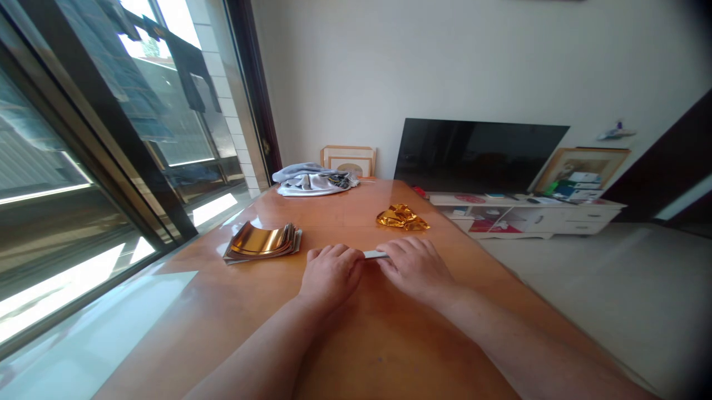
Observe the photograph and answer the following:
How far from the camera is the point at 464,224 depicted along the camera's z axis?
5.239 feet

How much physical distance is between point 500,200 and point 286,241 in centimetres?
192.1

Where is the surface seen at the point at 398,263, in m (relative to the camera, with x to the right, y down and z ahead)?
(0.063, 0.118, 0.269)

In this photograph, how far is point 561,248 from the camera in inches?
80.12

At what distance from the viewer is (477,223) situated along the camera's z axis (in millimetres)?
1856

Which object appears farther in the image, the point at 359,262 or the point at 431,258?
the point at 359,262

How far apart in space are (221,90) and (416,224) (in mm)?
1523

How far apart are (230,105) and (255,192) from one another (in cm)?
84.0

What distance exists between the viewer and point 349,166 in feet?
5.281

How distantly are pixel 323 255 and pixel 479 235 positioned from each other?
199.6cm

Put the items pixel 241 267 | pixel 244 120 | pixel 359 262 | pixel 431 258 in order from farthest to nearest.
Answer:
pixel 244 120 > pixel 241 267 > pixel 359 262 > pixel 431 258

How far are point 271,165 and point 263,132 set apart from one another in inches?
11.87

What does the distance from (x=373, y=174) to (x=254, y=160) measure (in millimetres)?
980

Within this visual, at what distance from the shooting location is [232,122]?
47.08 inches

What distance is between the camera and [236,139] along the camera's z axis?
1295 millimetres

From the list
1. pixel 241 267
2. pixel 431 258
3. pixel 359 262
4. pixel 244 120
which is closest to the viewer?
pixel 431 258

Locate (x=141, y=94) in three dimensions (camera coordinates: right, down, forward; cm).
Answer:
(-156.3, -106.2, 129.0)

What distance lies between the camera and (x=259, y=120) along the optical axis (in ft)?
3.845

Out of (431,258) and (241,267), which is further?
(241,267)

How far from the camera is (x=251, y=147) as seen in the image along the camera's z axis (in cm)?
128.6

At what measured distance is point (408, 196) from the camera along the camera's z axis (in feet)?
2.981

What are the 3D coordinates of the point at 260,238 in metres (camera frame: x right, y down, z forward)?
(-0.241, 0.111, 0.440)
